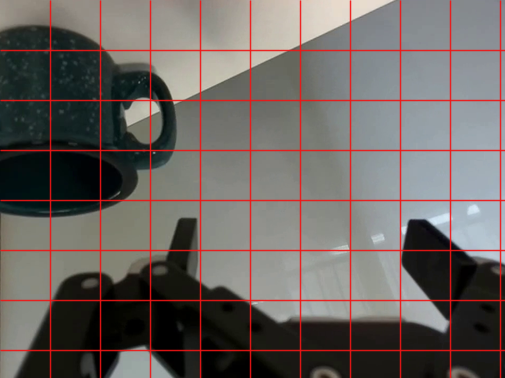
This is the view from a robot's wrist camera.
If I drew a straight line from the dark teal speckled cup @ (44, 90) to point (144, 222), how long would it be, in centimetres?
90.1 cm
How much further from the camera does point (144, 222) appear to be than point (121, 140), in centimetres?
84.2 cm
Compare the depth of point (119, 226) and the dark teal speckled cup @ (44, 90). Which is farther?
point (119, 226)
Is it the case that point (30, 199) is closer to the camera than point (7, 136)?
no
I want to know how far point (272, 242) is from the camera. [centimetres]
95.1 cm
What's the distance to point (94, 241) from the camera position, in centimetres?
113.1 cm
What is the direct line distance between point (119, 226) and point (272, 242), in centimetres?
46.6 cm
